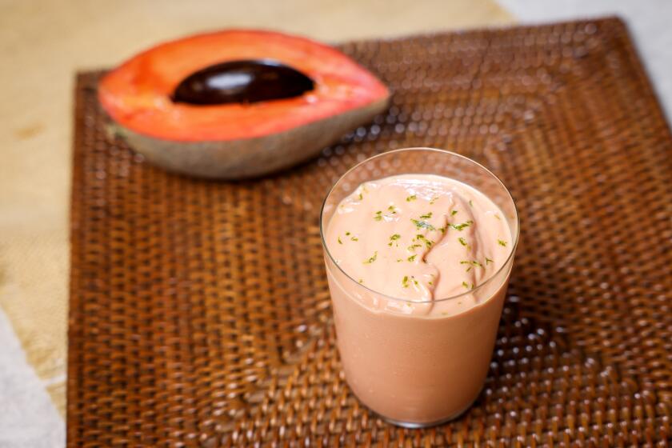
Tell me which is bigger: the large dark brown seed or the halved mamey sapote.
The halved mamey sapote is larger.
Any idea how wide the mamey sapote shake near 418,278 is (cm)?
I'd say 7.5 cm.
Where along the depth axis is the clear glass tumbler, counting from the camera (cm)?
Depth: 48.4 cm.
